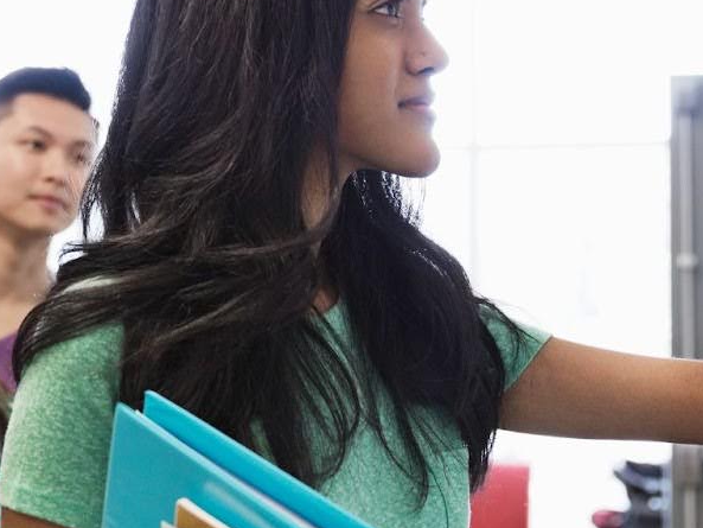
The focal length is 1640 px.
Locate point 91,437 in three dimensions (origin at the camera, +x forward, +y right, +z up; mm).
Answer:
(1072, -170, -113)

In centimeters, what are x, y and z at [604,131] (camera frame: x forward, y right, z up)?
(742, 113, 60)

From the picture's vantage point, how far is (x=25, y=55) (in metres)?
7.96

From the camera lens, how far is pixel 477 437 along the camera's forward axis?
50.2 inches

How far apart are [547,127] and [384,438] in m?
6.41

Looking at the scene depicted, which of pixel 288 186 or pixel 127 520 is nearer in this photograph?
pixel 127 520

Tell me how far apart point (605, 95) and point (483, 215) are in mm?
775

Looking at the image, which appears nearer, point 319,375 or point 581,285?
point 319,375

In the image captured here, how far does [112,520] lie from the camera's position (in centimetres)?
99

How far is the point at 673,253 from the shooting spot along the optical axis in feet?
13.7

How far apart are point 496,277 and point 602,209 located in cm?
58

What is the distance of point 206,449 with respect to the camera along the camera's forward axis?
0.92 metres

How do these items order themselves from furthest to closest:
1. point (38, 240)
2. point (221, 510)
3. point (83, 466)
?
point (38, 240)
point (83, 466)
point (221, 510)

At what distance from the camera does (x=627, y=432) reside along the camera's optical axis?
1357mm

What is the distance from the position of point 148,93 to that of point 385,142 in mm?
176

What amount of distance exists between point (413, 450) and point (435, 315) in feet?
0.41

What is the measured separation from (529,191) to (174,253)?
647 centimetres

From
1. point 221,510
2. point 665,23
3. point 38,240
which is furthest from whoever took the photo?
point 665,23

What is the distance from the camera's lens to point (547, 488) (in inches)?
291

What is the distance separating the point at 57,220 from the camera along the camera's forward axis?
108 inches

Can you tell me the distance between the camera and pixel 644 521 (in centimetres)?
612

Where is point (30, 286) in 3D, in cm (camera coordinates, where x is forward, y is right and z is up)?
(281, -55, -4)
